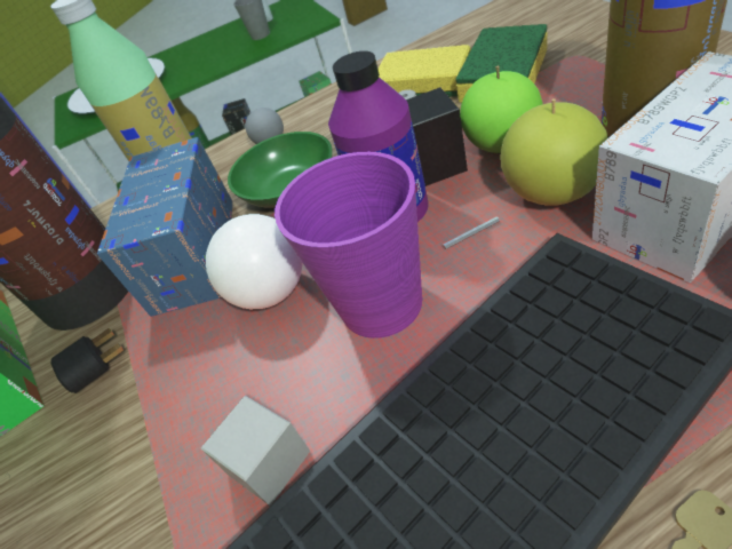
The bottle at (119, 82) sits 0.456 meters from the camera.
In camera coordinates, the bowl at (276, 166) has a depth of 0.531 meters.
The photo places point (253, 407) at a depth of 0.307 meters.
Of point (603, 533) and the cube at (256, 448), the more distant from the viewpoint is the cube at (256, 448).
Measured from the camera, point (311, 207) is 0.351 meters away.
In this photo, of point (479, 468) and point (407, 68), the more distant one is point (407, 68).
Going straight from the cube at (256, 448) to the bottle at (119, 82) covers 0.341 meters.
